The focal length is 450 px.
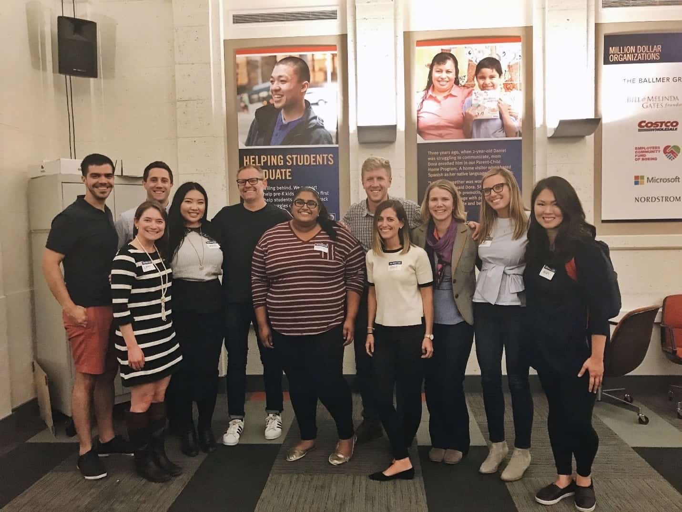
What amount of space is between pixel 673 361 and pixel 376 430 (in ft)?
8.03

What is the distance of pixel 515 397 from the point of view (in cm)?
238

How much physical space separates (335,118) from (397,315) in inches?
87.6

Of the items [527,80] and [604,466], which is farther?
[527,80]

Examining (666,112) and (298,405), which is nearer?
(298,405)

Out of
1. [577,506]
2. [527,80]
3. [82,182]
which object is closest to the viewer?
[577,506]

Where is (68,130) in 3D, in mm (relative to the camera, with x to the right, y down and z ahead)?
(-2381, -1096, 3916)

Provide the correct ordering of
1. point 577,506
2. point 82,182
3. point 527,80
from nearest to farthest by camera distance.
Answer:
point 577,506 → point 82,182 → point 527,80

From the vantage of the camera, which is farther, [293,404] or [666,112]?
[666,112]

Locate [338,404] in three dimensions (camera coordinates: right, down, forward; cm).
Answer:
(-1, 83, 251)

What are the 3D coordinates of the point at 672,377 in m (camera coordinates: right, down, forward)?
(2.81, 1.03, 3.79)

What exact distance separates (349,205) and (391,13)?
63.5 inches

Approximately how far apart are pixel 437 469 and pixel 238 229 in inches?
72.2

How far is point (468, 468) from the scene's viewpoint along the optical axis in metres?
2.54

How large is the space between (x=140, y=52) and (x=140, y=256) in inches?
101

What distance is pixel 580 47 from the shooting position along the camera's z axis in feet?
11.9

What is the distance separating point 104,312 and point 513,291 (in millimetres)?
2239

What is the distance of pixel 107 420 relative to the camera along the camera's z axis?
108 inches

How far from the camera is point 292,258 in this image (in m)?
2.41

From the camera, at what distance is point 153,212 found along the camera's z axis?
7.66ft

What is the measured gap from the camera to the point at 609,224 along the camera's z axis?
12.7 ft

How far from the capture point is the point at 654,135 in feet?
12.3

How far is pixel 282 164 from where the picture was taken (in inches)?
155
